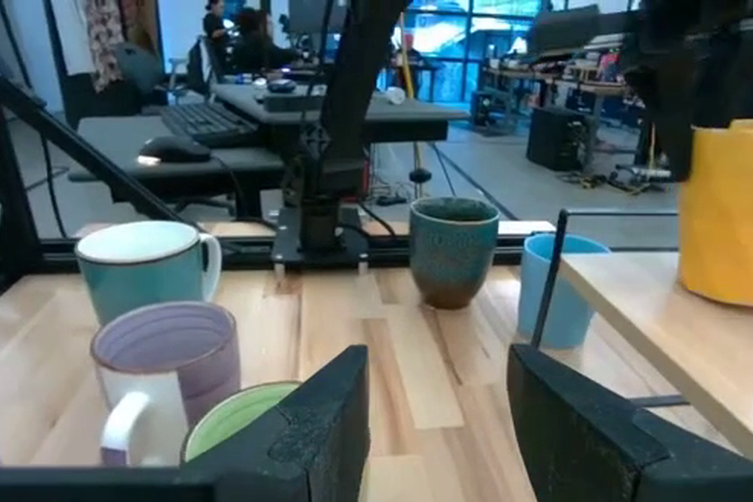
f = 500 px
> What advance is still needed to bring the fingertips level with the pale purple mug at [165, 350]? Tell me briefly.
Approx. 21.3 centimetres.
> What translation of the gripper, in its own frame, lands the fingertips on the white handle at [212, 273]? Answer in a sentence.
You'd move 19.1 centimetres to the left, 10.9 centimetres down and 35.5 centimetres forward.
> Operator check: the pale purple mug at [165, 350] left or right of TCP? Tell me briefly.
Hmm, left.
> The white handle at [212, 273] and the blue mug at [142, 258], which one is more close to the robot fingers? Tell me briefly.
The blue mug is nearest.
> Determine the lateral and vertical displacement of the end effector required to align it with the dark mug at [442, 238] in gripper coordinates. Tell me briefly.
Move 3.6 centimetres to the right and 9.0 centimetres down.
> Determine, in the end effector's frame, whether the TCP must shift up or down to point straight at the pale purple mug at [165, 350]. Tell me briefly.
Move the gripper down.
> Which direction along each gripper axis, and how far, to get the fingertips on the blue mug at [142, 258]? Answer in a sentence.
The gripper should go 20.6 centimetres to the left, 6.3 centimetres down and 26.3 centimetres forward.
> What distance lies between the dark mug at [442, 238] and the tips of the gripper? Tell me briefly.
It measures 42.0 centimetres.
